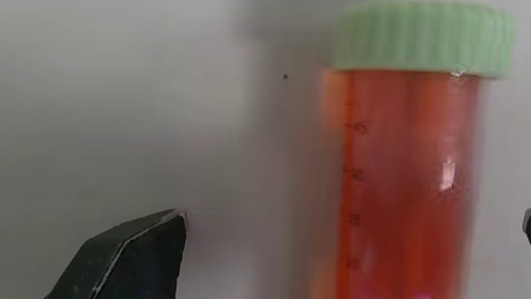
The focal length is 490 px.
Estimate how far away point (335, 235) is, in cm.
12.0
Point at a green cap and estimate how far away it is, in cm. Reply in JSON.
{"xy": [382, 35], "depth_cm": 9.1}
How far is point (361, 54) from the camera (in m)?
0.09
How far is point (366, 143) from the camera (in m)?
0.10
